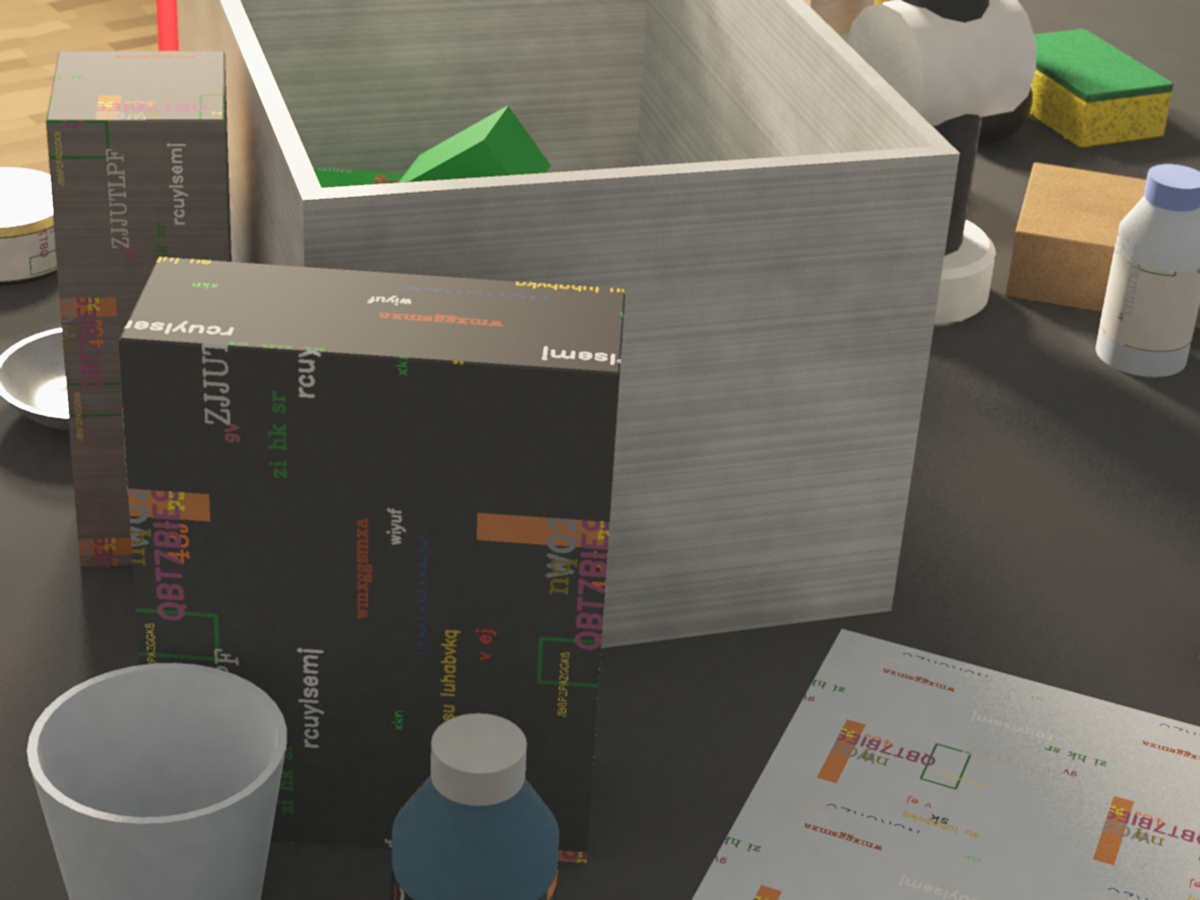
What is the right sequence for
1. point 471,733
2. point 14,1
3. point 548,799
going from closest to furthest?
point 471,733 < point 548,799 < point 14,1

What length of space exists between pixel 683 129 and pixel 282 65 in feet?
0.70

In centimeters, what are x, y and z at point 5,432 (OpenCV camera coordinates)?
(-28.7, -0.8, 108.4)

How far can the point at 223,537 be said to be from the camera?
77.3 centimetres

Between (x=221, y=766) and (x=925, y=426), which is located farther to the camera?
(x=925, y=426)

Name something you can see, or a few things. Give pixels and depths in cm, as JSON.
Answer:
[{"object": "box", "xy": [378, 517], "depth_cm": 76.6}]

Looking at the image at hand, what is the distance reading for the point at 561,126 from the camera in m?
1.24

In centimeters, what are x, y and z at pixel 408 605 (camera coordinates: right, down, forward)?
(-6.7, 5.4, 78.4)

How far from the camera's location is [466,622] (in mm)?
787

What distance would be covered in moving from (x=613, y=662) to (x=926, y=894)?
180mm

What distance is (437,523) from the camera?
2.514 ft

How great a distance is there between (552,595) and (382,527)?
0.06m

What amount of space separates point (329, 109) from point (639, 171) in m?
0.39

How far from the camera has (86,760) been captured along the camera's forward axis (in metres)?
0.78

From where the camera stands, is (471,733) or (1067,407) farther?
(1067,407)

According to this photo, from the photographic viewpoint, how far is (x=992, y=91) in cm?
117.9

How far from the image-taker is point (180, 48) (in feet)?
3.81

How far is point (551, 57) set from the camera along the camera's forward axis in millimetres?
1221
